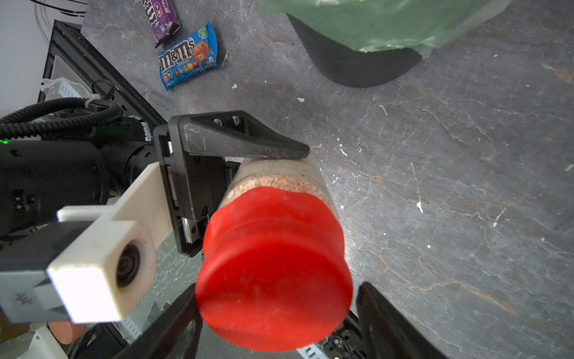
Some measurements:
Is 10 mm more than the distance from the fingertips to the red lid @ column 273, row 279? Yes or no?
no
